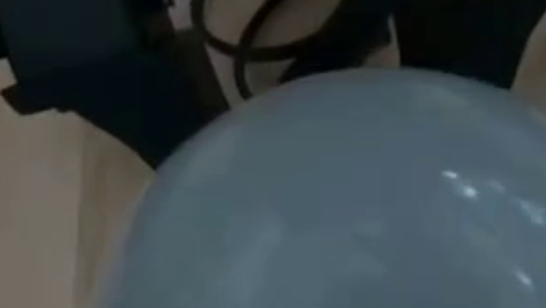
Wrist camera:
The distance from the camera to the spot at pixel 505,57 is 11.9 cm.
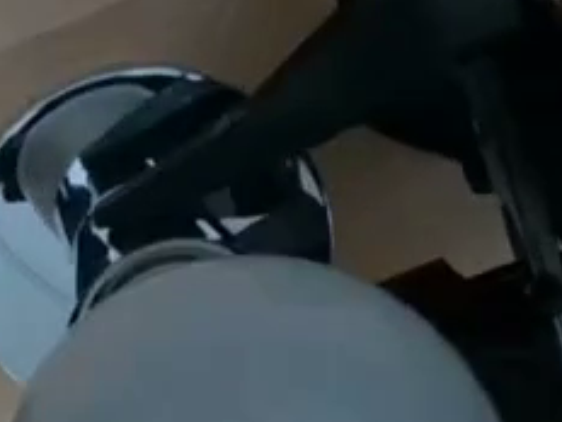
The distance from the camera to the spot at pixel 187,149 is 16.7 cm.
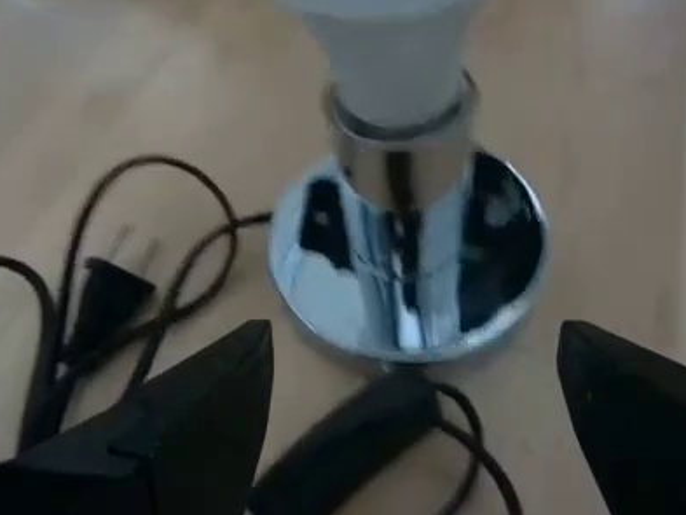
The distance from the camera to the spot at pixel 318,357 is 18.7 cm.
